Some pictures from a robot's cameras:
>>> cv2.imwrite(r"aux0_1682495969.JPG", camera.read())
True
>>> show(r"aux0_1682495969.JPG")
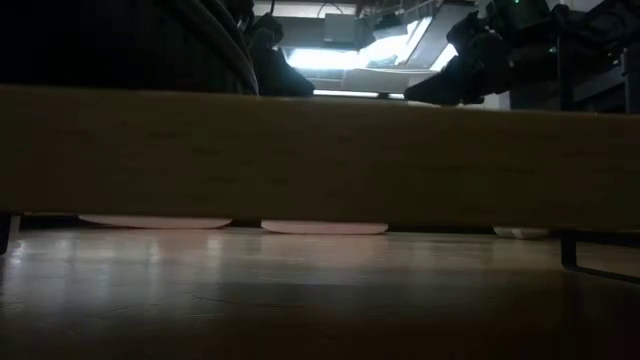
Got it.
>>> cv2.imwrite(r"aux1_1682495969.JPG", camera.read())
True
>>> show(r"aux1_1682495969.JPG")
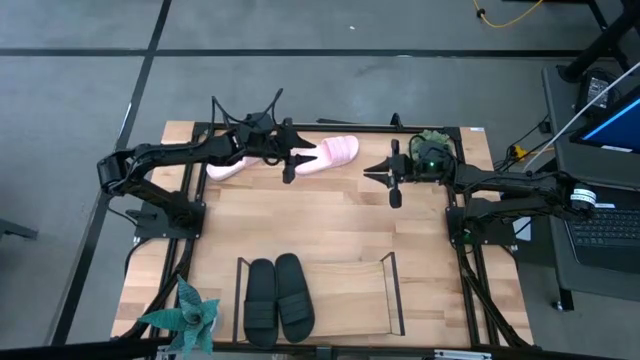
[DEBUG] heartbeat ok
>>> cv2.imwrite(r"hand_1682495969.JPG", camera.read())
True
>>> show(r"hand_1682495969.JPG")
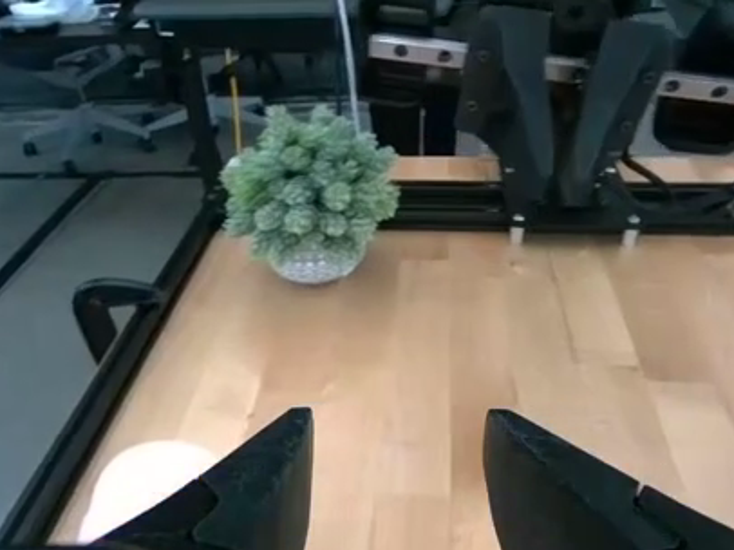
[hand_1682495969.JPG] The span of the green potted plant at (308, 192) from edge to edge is 12.3 cm.
